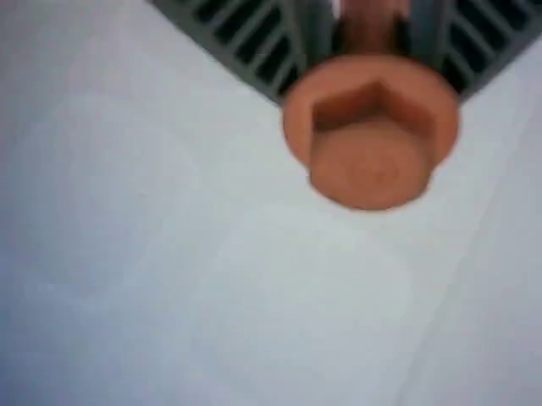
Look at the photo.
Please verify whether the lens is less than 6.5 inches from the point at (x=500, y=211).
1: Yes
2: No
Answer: 2
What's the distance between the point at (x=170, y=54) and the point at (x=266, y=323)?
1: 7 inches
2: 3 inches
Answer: 1
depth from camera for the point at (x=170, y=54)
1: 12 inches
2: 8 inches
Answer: 2
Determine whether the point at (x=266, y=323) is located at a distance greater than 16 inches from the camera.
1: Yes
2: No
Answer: 2
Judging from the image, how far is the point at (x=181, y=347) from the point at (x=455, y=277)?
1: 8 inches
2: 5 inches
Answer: 1
